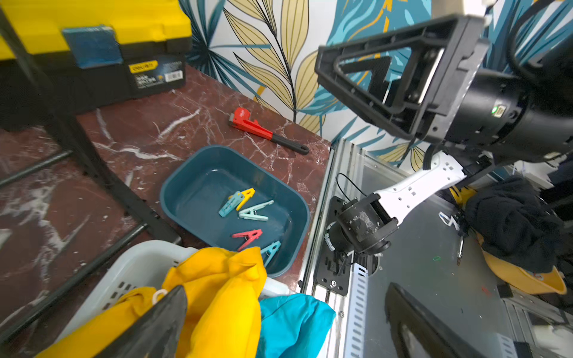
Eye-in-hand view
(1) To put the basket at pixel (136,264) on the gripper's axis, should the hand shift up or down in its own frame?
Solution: Move the gripper down.
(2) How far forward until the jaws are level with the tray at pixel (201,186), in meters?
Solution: Something like 0.294m.
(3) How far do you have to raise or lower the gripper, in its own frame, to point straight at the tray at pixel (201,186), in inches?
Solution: Move 4.3in down.
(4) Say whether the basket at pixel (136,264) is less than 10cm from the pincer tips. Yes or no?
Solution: no
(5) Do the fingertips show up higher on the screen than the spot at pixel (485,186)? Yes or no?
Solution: No.
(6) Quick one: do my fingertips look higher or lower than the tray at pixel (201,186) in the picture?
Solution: The fingertips are lower in the picture.
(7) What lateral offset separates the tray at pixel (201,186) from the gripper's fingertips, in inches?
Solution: 6.7in to the left.
